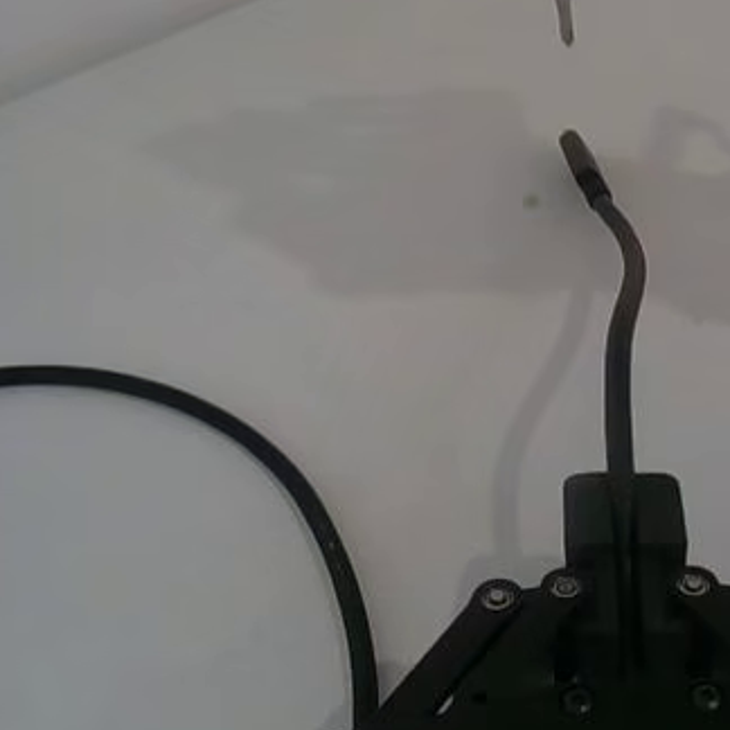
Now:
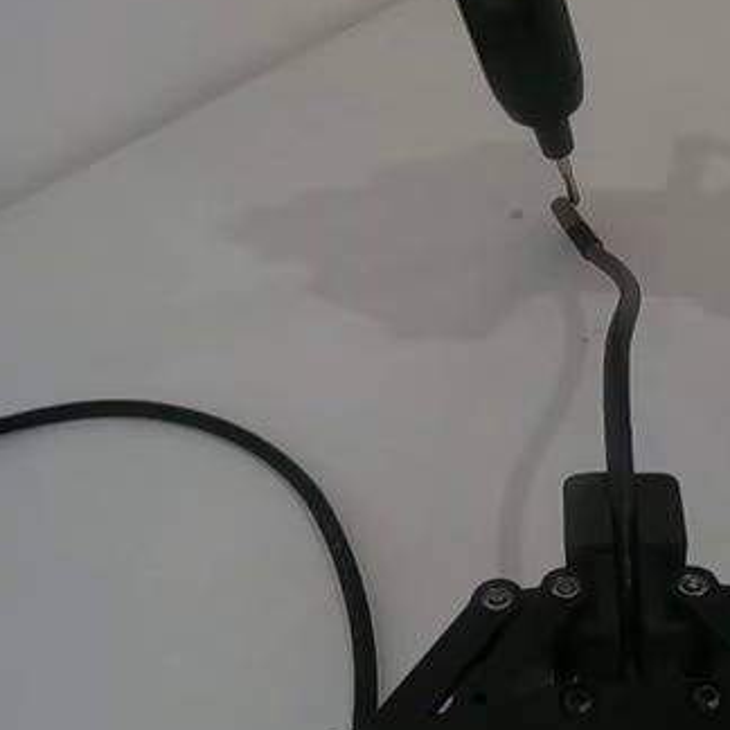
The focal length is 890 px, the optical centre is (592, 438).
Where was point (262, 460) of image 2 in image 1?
[242, 443]
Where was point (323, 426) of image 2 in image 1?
[315, 411]
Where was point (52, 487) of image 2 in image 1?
out of view
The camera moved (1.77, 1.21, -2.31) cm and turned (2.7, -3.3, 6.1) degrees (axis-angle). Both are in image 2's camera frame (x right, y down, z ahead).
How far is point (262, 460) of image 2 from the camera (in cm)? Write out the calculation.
In image 1: (242, 443)
Lens distortion: small
Without the rotation = (242, 443) rotated by (-2.7, 3.3, -6.1) degrees = (304, 518)
Shift in y = 518 − 460 = 58 px
Pixels from centre = 518 − 438 = 80 px
Depth = (focal length × move down − pixels from centre × move ahead) / shift = (890 × 1.21 − 80 × (-2.31)) / 58 = (1076.9 − (-184.8)) / 58 = 1261.7 / 58 = 21.8 cm
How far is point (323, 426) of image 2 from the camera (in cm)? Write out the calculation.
In image 1: (315, 411)
Lens distortion: small
Without the rotation = (315, 411) rotated by (-2.7, 3.3, -6.1) degrees = (371, 479)
Shift in y = 479 − 426 = 53 px
Pixels from centre = 479 − 438 = 41 px
Depth = (focal length × move down − pixels from centre × move ahead) / shift = (890 × 1.21 − 41 × (-2.31)) / 53 = (1076.9 − (-94.71)) / 53 = 1171.61 / 53 = 22.1 cm
